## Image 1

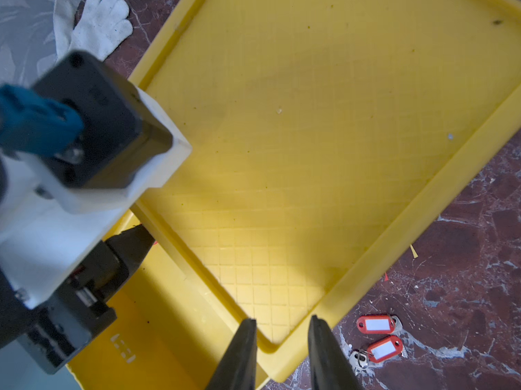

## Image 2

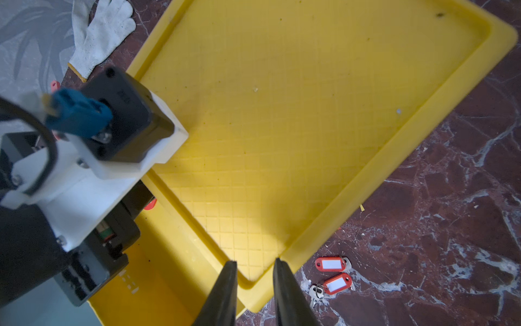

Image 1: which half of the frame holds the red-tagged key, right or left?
right

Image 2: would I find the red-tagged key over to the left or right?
right

